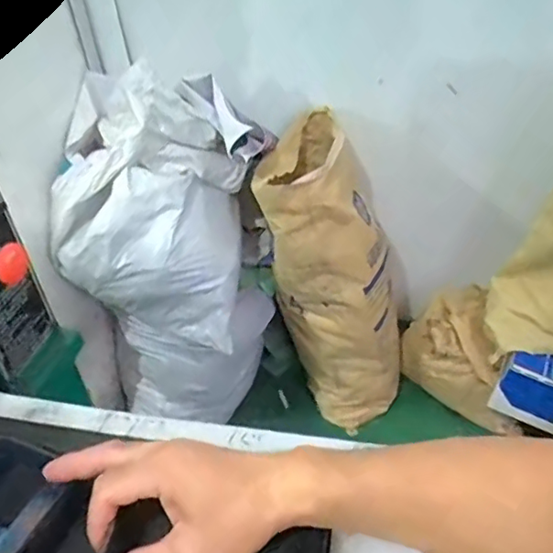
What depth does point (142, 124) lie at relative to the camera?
4.110 feet

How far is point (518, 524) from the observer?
33.3 centimetres

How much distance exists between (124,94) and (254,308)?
25.79 inches

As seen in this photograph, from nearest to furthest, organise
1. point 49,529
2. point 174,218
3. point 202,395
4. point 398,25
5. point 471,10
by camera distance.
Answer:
point 49,529 → point 471,10 → point 398,25 → point 174,218 → point 202,395

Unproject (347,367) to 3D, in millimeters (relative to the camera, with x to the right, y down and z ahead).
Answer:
(196, 252, 1628)

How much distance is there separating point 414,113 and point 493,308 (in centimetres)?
52.8

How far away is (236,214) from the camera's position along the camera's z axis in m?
1.558

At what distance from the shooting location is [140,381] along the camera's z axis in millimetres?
1678

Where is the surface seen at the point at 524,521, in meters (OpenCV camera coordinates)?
(0.139, 0.138, 0.331)

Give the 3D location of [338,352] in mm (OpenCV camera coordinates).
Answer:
(168, 208, 1598)

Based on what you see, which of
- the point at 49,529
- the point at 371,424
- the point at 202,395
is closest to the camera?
the point at 49,529

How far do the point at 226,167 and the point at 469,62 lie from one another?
1.995ft

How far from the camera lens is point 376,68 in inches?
52.34

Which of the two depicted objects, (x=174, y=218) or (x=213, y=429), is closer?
(x=213, y=429)

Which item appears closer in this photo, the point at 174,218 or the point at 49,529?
the point at 49,529

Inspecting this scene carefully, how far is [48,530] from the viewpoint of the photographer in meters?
0.413

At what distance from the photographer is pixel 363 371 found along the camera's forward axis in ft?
5.350

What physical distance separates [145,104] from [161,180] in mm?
167

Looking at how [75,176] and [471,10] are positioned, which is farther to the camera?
[75,176]

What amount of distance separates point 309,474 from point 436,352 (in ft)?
4.260

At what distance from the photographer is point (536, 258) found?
1338 millimetres

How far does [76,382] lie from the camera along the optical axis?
0.693 meters

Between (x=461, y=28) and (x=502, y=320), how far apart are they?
778 millimetres
